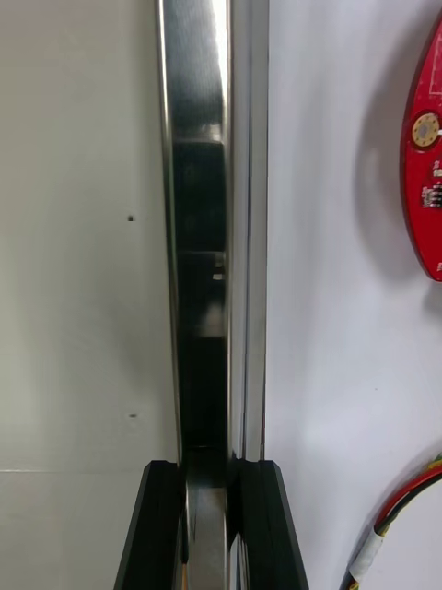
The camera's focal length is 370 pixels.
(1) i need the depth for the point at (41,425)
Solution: 12.2 cm, roughly.
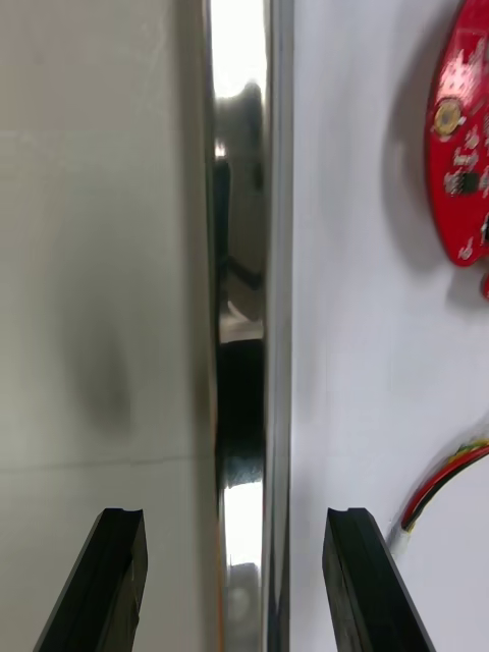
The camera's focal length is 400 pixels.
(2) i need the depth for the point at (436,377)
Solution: 12.9 cm, roughly.
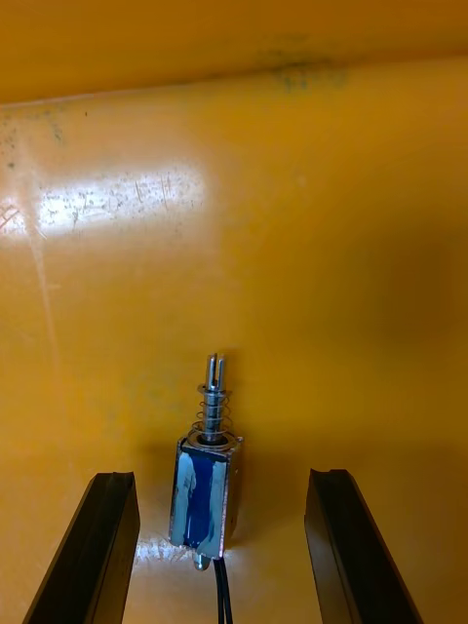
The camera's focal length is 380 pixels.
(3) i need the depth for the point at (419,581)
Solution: 11.7 cm, roughly.
